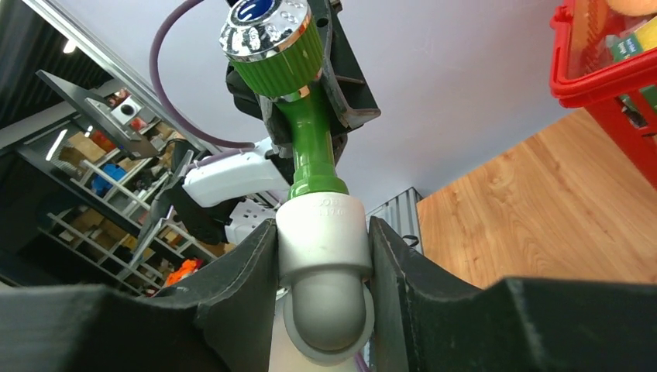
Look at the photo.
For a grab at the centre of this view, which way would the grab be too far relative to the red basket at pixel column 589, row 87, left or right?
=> Left
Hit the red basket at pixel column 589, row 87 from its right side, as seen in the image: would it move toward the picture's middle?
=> Yes
